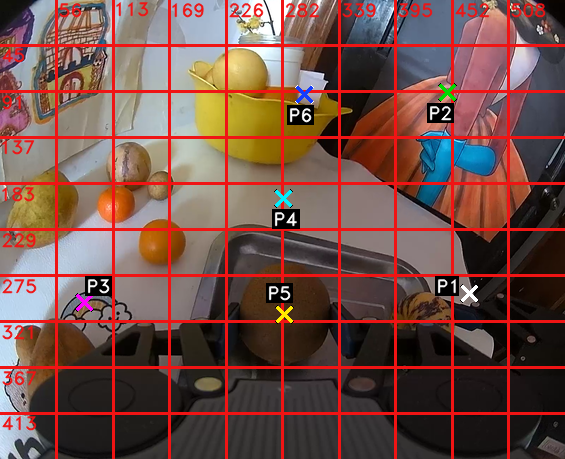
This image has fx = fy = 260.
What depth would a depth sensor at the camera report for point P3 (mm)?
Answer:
That's 138 mm.
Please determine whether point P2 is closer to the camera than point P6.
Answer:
no
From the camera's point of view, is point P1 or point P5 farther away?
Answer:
It's point P1.
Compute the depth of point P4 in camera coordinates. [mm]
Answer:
Roughly 294 mm.
